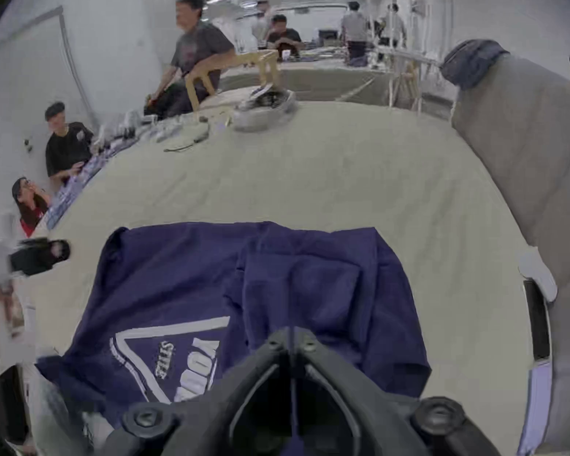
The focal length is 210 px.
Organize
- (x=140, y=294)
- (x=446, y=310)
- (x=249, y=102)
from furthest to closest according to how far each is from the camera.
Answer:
1. (x=249, y=102)
2. (x=140, y=294)
3. (x=446, y=310)

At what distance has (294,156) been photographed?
494mm

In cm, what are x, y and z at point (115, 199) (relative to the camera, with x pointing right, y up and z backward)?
(-55.2, 10.0, -52.9)

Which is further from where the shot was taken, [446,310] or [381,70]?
[381,70]

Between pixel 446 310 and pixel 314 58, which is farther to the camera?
pixel 314 58

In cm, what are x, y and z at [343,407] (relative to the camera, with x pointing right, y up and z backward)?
(1.9, -5.9, -5.0)

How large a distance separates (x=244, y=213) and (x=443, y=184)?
0.436m

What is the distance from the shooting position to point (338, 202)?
0.370 metres

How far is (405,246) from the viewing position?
291mm

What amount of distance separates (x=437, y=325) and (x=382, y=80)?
6.315 feet

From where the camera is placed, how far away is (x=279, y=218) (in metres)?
0.363

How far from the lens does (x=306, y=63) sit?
176.8 cm

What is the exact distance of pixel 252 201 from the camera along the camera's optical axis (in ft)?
1.319

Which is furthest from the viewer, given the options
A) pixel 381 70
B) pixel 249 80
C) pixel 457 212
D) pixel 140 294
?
pixel 249 80

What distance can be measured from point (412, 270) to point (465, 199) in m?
0.252

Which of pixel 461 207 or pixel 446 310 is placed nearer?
pixel 446 310

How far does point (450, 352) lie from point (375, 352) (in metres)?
0.123

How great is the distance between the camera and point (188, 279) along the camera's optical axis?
264mm

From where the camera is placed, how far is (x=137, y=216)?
0.440 metres

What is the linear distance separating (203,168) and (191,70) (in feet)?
4.155

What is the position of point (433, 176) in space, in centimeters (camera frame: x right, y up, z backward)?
(34.3, 12.6, -39.5)

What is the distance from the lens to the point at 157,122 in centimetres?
103.5

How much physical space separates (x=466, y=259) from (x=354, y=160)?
0.322m
